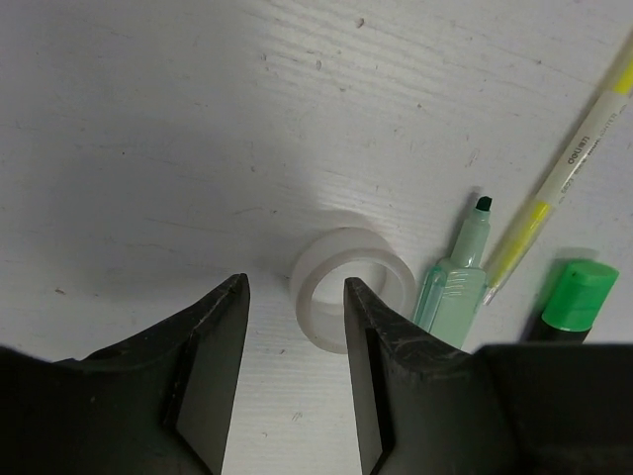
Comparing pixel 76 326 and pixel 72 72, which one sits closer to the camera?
pixel 72 72

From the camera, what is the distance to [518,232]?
0.564 feet

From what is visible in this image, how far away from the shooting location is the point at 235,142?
13.7 centimetres

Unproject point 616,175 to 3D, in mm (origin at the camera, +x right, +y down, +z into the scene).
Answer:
(140, -30, 175)

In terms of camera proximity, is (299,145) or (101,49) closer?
(101,49)

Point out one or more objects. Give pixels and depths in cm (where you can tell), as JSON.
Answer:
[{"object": "pale green marker", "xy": [450, 292], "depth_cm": 17.1}, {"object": "clear tape roll", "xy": [341, 248]}]

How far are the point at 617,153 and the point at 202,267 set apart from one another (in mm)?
187

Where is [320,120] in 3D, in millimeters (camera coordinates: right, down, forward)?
(4, -43, 139)

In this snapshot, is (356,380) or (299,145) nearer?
(356,380)

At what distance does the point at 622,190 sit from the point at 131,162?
21.3cm

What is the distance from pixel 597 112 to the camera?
0.156 meters

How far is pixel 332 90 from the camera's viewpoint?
0.444ft

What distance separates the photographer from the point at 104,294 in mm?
151

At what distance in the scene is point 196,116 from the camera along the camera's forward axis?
13.0 cm

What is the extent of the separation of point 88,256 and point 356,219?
0.341ft

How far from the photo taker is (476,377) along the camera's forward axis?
0.039m

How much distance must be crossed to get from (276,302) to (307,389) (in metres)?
0.056

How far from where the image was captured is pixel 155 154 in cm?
13.3
